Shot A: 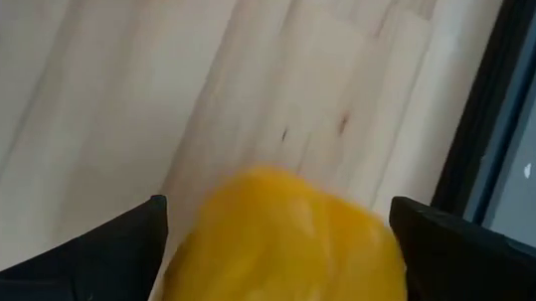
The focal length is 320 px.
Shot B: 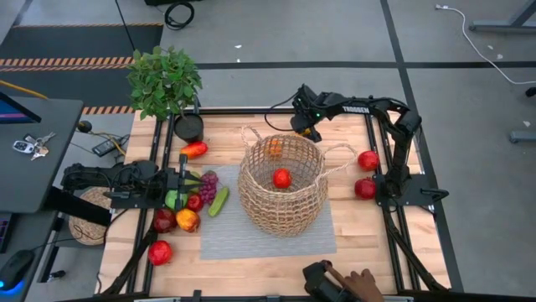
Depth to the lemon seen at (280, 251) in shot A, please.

Approximately 0.100 metres

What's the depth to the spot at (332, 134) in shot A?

Approximately 0.161 metres

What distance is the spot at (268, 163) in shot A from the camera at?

Approximately 0.150 metres

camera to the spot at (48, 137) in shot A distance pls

Approximately 0.118 metres

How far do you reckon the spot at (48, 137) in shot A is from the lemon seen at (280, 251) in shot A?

Approximately 0.096 metres

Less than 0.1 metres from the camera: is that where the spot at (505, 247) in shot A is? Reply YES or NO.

YES

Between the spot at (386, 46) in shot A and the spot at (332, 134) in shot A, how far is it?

Approximately 0.055 metres

